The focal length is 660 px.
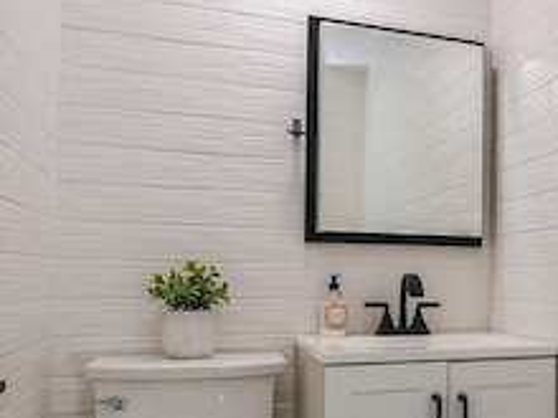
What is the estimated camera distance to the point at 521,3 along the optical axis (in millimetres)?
2059

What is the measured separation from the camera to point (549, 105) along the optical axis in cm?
183

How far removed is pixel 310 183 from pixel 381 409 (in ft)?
2.62

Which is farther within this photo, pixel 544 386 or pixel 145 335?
pixel 145 335

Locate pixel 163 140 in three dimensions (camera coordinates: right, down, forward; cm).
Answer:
(-30, -19, 217)

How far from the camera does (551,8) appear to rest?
6.09 feet

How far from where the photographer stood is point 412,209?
2.15m

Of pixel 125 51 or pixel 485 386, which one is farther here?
pixel 125 51

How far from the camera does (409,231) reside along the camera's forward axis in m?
2.14

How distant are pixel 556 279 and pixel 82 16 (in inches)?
60.3

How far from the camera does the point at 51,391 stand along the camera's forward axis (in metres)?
2.07

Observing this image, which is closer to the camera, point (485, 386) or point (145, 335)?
point (485, 386)

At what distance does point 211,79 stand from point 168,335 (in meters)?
0.78

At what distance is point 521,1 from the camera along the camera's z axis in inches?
81.1

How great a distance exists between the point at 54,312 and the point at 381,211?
3.18 feet

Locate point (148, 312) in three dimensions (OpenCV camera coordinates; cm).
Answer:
(-35, 31, 212)

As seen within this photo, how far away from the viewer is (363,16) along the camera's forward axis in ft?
7.42

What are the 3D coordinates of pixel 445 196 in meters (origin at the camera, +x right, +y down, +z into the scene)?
(0.55, -0.05, 2.14)

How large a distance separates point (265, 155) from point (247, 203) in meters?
0.16

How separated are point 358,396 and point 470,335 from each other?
0.60 meters

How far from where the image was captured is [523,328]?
6.23ft
